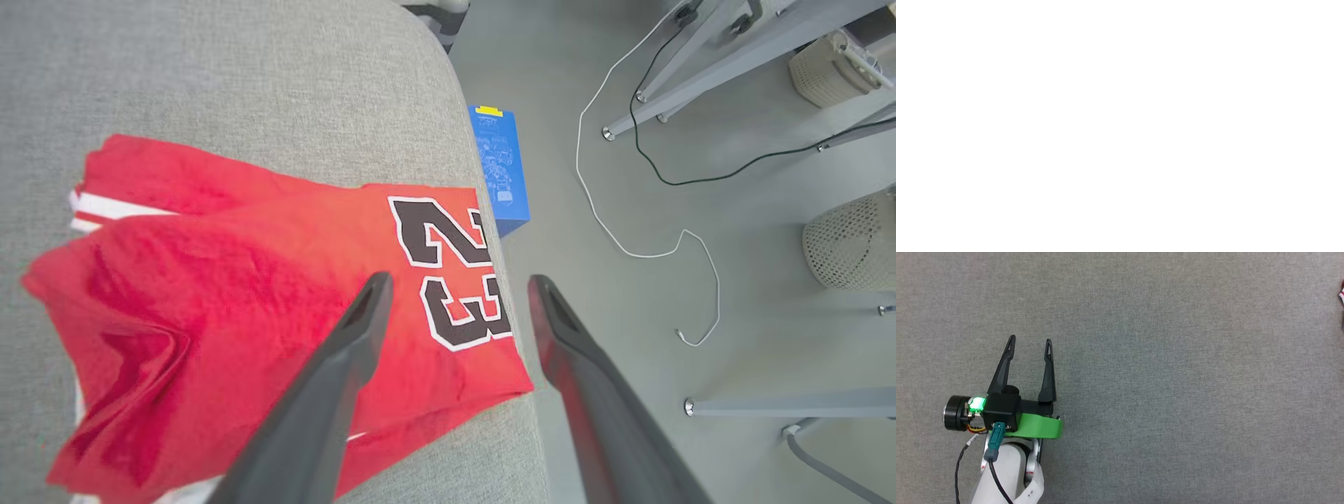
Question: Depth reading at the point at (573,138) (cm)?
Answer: 95.1 cm

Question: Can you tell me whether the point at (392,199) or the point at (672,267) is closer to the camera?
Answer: the point at (392,199)

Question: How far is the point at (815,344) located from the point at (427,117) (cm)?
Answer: 143.9 cm

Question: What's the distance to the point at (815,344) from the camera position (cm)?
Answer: 101.5 cm

